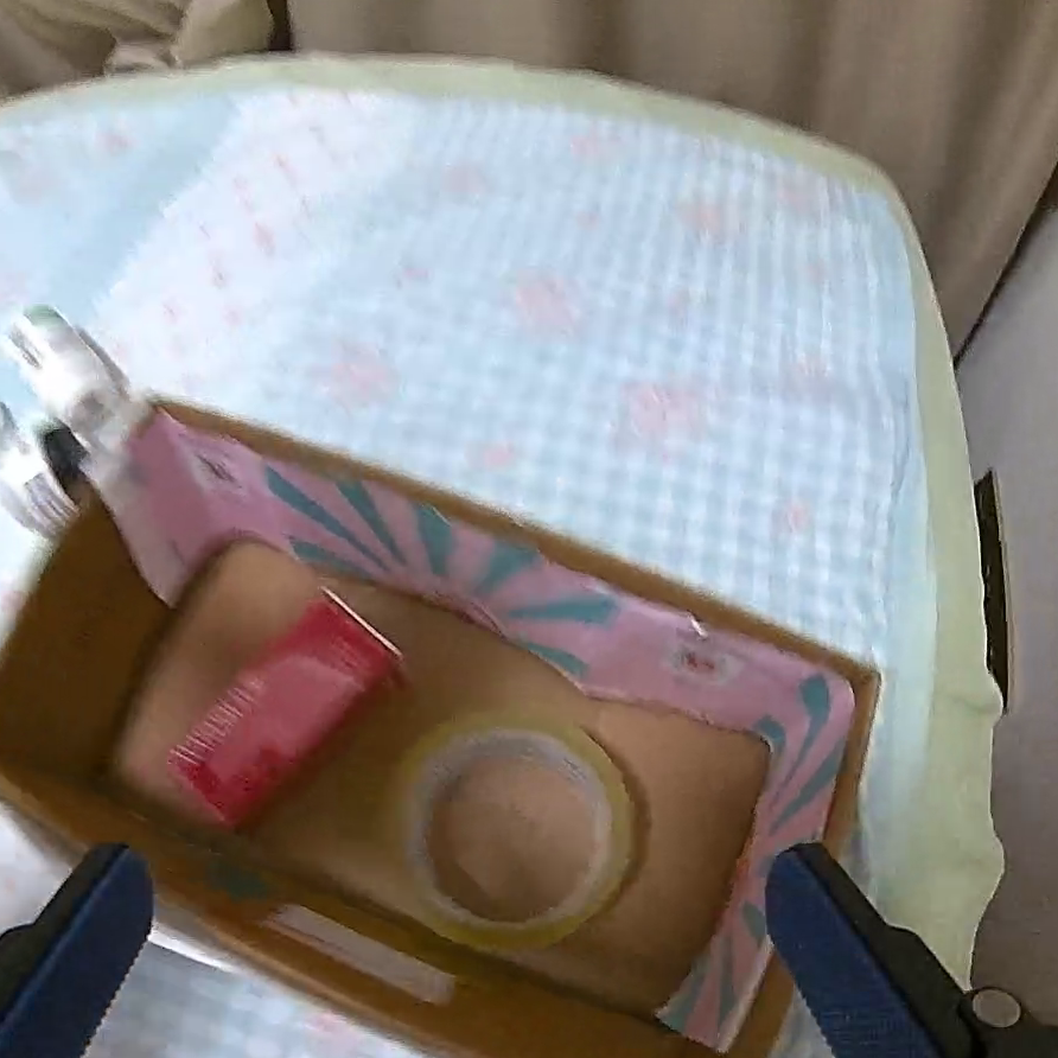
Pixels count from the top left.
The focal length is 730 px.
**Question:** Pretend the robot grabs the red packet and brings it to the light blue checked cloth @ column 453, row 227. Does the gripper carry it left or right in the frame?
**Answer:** right

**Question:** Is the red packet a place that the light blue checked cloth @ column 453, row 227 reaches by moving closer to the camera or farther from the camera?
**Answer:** closer

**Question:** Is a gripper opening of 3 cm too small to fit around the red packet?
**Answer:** yep

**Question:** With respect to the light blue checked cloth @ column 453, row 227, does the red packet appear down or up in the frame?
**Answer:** down

